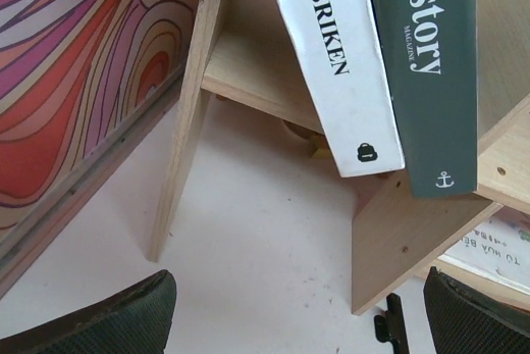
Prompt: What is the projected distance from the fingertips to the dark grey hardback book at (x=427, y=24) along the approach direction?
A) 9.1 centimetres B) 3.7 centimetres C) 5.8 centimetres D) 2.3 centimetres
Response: A

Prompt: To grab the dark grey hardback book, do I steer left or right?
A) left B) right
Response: B

